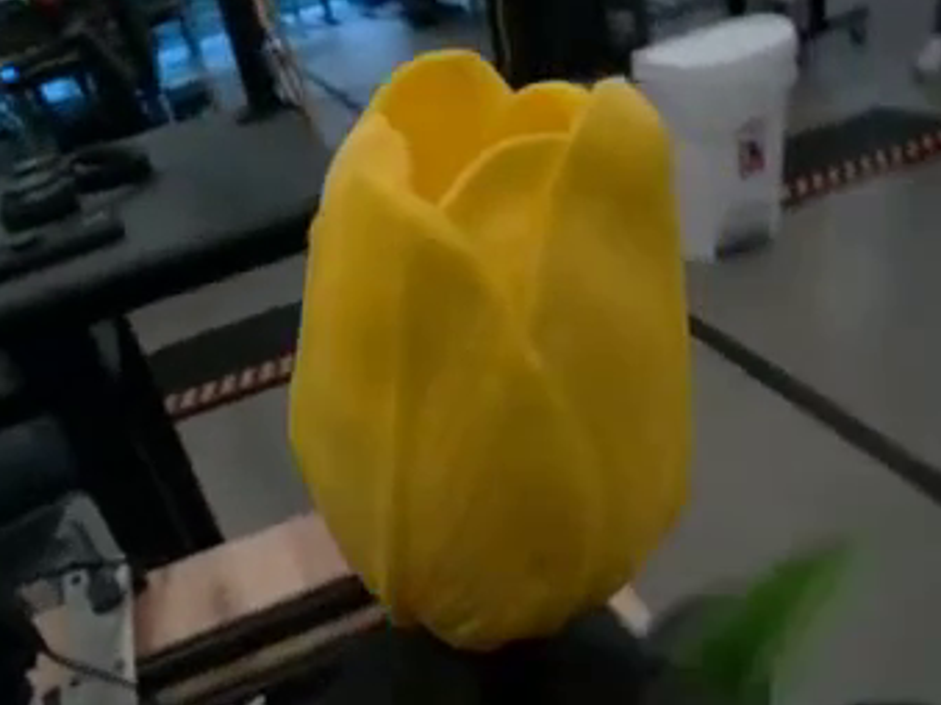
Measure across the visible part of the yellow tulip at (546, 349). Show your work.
Actual size: about 3.7 cm
Edges: (298, 349), (689, 349)
Apparent size = 689 - 298 = 391 px
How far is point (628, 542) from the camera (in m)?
0.083
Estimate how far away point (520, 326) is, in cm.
7.6
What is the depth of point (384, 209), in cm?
7.8
